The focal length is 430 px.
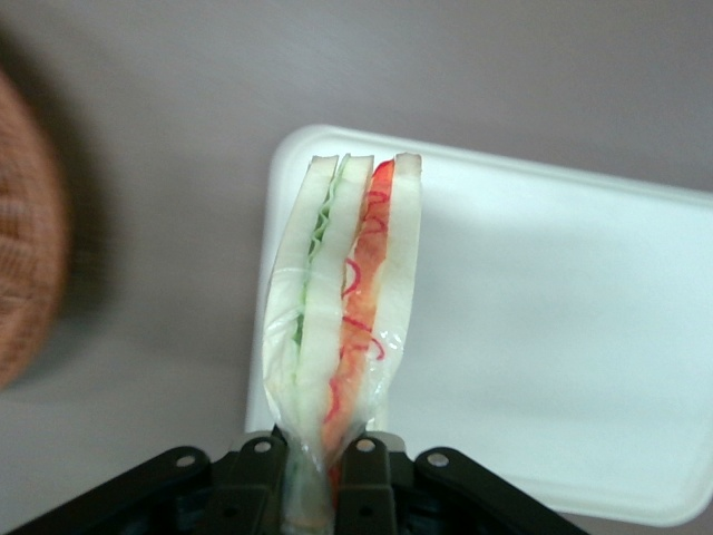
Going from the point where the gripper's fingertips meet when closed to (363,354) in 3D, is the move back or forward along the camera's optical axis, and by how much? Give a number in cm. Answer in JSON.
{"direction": "back", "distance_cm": 2.5}

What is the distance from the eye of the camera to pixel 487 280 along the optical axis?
1.014 ft

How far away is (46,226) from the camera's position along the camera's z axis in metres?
0.245

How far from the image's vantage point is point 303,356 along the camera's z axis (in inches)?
5.39

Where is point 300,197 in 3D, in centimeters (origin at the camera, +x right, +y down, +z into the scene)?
(-2.5, -3.1, 17.9)

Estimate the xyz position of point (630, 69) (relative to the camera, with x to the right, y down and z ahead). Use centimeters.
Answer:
(16.9, -12.7, 26.8)

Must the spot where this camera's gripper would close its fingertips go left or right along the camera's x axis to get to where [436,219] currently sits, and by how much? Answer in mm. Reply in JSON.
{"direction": "right", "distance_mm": 65}

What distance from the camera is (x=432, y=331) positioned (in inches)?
12.68

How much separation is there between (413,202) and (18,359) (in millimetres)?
271

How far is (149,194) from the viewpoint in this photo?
296mm

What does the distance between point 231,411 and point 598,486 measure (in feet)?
1.025

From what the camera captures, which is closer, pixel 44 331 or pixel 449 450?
pixel 449 450

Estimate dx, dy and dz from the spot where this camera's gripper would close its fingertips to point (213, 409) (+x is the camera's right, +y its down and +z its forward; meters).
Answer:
(-0.106, 0.058, 0.184)

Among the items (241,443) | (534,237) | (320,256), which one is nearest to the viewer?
(241,443)

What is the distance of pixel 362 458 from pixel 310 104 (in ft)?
0.760

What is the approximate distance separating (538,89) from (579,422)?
254 millimetres

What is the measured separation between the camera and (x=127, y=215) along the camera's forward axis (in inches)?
11.83

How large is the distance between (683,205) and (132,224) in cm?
38.0

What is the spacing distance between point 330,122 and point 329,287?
169 mm

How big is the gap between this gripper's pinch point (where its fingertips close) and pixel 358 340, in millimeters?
40

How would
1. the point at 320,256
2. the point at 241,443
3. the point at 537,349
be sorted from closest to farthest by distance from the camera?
1. the point at 241,443
2. the point at 320,256
3. the point at 537,349

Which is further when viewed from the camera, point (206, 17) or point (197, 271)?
point (197, 271)

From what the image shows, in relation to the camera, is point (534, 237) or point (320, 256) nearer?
point (320, 256)

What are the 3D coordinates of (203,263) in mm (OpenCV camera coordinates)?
(-112, -7, 311)

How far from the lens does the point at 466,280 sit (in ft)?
1.016

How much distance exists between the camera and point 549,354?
12.82 inches

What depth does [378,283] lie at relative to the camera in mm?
150
